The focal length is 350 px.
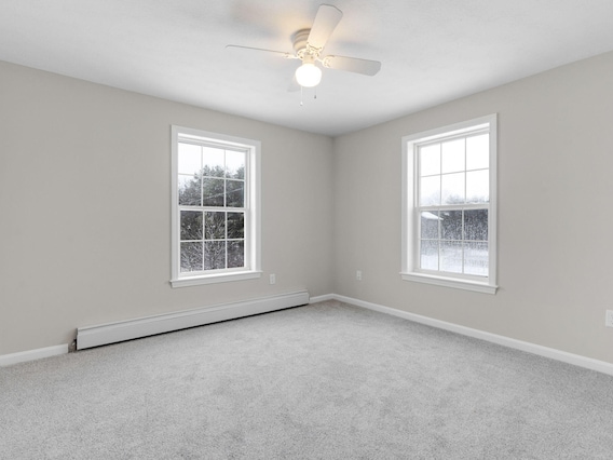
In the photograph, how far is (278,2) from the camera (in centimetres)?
206

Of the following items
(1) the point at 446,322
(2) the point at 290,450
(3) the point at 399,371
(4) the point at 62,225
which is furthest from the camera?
(1) the point at 446,322

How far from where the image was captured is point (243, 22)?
7.42 ft

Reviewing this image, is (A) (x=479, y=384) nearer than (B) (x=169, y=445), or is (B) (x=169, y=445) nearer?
(B) (x=169, y=445)

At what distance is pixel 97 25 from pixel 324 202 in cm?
332

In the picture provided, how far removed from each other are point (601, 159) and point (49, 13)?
3999mm

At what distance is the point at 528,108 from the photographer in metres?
3.00

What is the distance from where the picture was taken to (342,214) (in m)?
5.00

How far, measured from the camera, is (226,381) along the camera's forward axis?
2514 millimetres

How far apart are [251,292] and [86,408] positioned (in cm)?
230

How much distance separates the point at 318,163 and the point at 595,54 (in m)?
3.16

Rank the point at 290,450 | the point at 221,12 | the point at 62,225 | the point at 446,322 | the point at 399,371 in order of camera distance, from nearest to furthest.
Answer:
1. the point at 290,450
2. the point at 221,12
3. the point at 399,371
4. the point at 62,225
5. the point at 446,322

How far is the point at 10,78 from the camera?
2884 mm

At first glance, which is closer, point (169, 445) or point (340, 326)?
point (169, 445)

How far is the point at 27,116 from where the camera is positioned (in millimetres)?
2956

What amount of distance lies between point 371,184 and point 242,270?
2.01 m

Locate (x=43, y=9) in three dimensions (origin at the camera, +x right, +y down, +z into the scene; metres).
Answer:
(-1.63, -1.37, 2.19)

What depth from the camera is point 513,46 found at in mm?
2504

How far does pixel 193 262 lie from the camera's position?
13.1 feet

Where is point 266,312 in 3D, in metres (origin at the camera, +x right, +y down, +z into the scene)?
(-0.51, 1.04, 4.37)

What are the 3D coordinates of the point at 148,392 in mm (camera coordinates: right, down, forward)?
(-1064, 1096, 2362)

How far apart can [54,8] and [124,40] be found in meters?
0.42

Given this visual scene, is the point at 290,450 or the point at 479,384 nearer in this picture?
the point at 290,450
